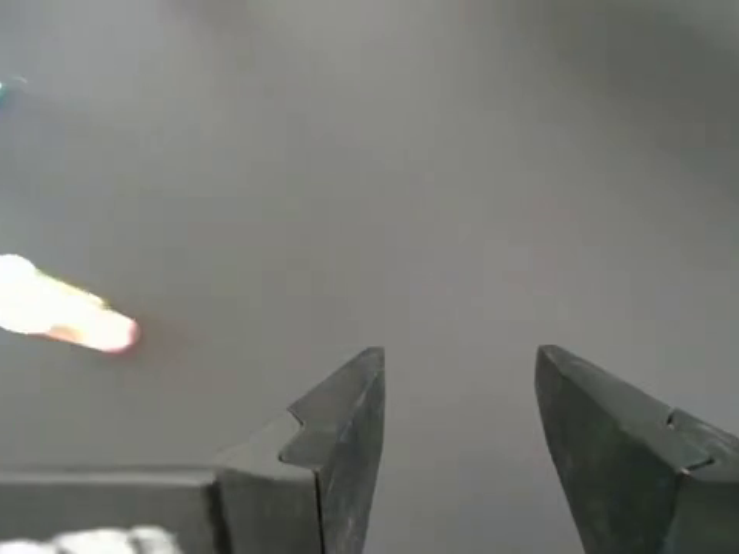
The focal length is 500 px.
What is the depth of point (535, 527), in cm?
22.2
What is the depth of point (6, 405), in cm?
28.9
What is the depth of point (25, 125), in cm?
37.0
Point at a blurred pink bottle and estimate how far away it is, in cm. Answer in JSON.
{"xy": [50, 308], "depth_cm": 24.5}
